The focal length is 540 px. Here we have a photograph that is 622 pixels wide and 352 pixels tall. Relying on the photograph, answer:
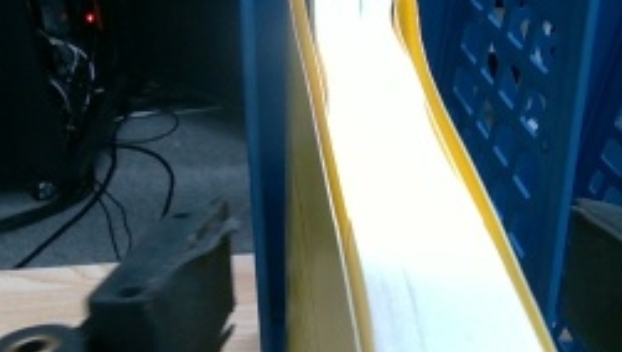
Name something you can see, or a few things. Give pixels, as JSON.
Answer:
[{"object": "yellow book", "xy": [417, 281]}, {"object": "yellow-covered book", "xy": [417, 318]}]

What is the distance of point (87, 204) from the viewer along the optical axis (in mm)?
1420

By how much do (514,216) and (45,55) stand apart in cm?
144.1

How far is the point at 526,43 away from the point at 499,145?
36mm

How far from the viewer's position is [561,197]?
0.142 m

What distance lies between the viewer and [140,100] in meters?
1.861

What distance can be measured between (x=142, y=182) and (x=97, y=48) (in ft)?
1.576

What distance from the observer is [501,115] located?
180mm

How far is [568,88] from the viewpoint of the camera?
0.450 feet

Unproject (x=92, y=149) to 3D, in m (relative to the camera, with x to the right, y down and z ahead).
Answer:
(-0.594, -0.069, 1.522)

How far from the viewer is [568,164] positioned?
139mm

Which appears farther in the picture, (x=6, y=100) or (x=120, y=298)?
(x=6, y=100)

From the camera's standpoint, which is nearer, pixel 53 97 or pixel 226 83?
pixel 53 97

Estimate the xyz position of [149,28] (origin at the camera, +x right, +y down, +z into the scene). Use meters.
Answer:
(-0.504, -0.463, 1.761)

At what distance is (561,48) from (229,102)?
5.403ft

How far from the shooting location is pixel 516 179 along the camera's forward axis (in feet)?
0.555

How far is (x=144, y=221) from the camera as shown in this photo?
4.519ft
